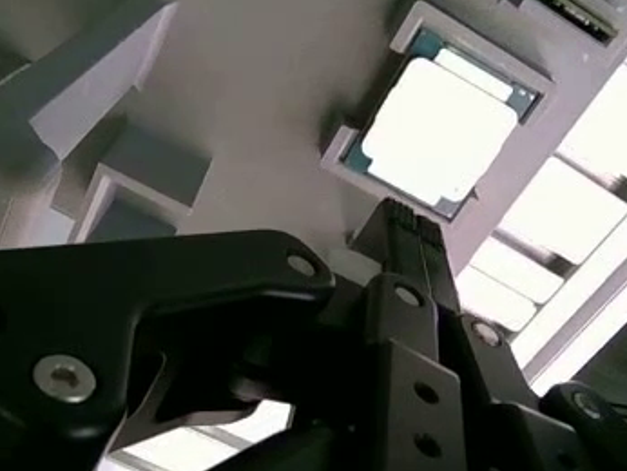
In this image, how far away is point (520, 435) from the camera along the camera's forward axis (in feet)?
0.311

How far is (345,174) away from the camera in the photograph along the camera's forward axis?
0.853 ft

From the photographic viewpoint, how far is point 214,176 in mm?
275

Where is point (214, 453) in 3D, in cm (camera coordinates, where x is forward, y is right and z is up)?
(34.9, -4.9, -10.9)

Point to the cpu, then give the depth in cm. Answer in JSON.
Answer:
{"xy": [448, 138], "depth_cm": 24.9}

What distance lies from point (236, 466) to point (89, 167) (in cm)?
21.7

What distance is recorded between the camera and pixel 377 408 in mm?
88

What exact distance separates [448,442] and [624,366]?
1409mm

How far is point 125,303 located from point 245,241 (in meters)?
0.030

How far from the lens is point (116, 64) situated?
20.6 cm

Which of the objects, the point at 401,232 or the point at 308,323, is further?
the point at 401,232

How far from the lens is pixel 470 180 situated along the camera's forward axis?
0.256m

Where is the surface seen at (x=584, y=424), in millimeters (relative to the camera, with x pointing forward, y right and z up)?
(111, 43, -30)

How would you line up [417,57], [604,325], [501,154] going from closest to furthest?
[417,57] → [501,154] → [604,325]

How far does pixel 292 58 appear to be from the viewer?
0.832 feet

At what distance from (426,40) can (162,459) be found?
0.238 metres

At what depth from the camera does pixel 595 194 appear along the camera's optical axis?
0.280 metres

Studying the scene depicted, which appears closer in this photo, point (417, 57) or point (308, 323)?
point (308, 323)
